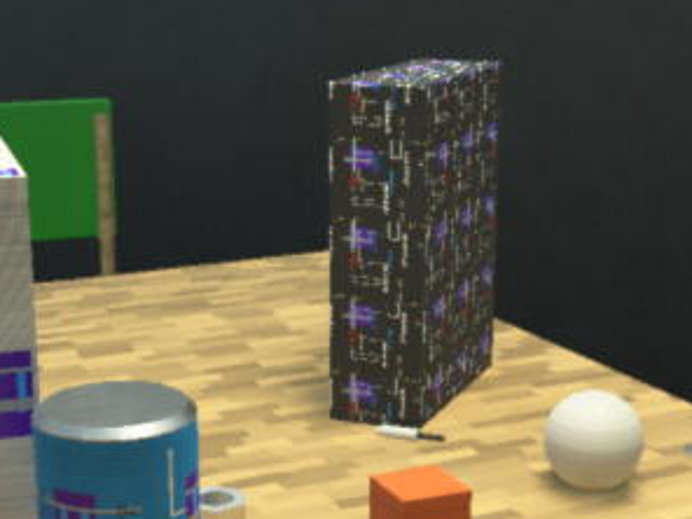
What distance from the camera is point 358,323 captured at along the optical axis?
927mm

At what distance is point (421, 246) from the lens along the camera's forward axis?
0.899m

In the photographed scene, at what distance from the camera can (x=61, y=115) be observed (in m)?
2.827

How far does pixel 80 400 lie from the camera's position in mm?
644

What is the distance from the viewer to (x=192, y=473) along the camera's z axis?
0.638 m

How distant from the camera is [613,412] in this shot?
81.3cm

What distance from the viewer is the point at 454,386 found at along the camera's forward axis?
98.8 cm
